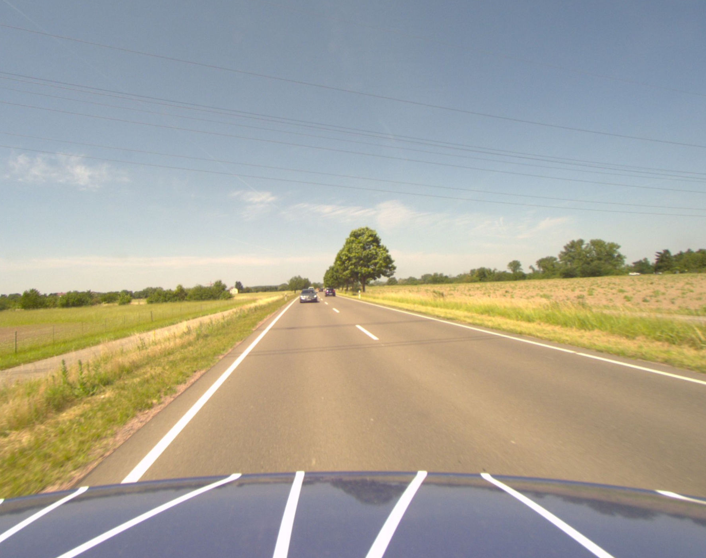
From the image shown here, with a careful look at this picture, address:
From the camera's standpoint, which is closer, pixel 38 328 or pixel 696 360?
pixel 696 360

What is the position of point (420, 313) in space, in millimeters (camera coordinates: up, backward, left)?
(-1886, -20513, -3478)

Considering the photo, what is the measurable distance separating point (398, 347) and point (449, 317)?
8.26 meters

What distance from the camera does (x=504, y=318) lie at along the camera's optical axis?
15.7 metres

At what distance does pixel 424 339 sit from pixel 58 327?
1380 inches

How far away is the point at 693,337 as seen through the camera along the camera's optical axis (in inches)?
364

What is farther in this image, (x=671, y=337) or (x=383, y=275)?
(x=383, y=275)

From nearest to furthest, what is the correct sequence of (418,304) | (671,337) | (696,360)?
(696,360)
(671,337)
(418,304)

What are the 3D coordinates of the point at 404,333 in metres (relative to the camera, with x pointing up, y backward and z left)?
(-1.86, -12.70, -1.62)

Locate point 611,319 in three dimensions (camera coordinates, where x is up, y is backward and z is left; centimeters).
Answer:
(-131, -1300, -817)

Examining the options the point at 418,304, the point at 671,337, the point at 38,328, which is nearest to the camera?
the point at 671,337

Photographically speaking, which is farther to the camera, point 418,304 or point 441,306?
point 418,304

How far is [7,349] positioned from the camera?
673 inches

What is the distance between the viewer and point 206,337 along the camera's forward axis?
514 inches

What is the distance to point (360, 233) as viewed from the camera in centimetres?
6033

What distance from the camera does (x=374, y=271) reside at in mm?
64636

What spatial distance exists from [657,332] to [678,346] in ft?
3.75

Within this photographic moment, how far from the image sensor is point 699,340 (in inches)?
343

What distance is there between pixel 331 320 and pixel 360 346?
7.89 m

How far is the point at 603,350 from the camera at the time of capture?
30.1 ft

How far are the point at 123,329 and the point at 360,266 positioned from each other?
37.9 m

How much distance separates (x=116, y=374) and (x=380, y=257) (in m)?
52.7

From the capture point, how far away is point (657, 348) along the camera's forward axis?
9.36m
